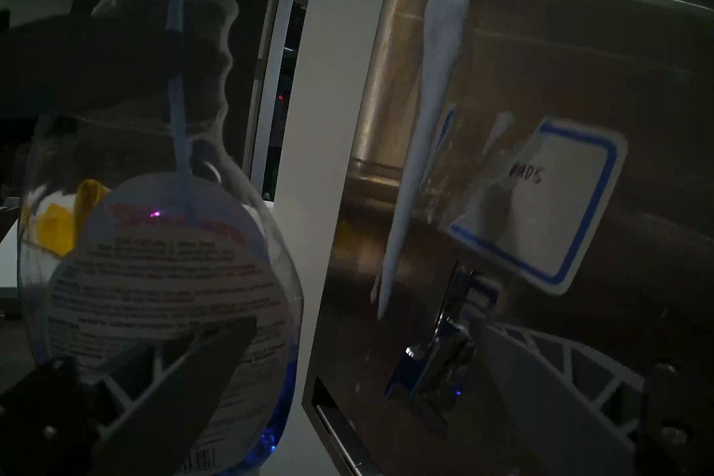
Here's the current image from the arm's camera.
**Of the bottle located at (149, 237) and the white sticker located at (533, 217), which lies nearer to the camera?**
The bottle

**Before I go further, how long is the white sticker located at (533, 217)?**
5.9 cm

